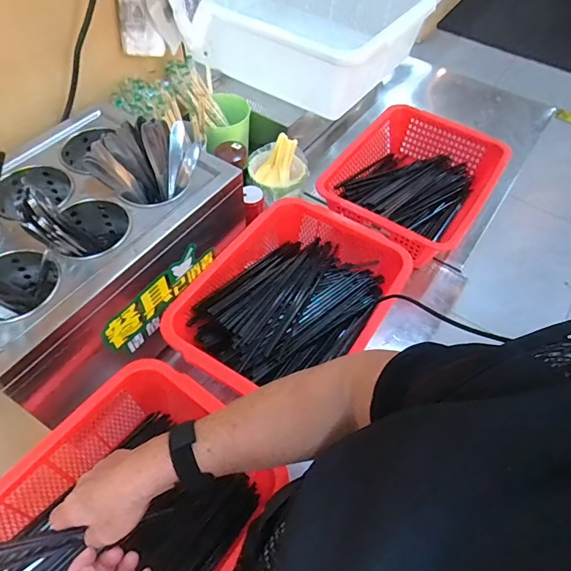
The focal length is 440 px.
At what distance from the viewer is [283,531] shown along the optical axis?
262 mm

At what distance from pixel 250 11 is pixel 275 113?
432mm

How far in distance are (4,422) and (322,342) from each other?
50.4 centimetres

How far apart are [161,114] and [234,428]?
532 mm

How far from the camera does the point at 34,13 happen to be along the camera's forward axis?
0.605m

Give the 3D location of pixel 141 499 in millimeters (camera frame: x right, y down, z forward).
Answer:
(-132, 197, 403)

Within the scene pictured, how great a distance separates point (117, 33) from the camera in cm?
72.3

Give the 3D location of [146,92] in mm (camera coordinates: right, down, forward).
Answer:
(-228, -317, 734)

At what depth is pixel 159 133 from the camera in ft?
2.004

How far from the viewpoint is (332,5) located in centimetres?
109.7

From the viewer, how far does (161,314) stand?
624 millimetres

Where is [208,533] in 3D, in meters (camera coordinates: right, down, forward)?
(-0.091, 0.295, 0.521)

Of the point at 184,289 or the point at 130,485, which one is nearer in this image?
the point at 130,485

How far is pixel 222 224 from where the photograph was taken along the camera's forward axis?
661 millimetres

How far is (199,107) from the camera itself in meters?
0.819

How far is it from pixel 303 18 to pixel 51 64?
2.450 feet

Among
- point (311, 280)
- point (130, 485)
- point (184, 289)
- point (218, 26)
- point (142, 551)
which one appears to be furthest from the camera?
point (218, 26)

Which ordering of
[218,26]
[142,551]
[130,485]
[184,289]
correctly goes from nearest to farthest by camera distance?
[130,485] < [142,551] < [184,289] < [218,26]

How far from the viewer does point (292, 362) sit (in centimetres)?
63.8

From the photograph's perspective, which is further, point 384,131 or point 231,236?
point 384,131

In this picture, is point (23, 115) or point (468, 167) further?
point (468, 167)

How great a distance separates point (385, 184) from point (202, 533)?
0.687m

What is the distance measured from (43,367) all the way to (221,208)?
1.011ft
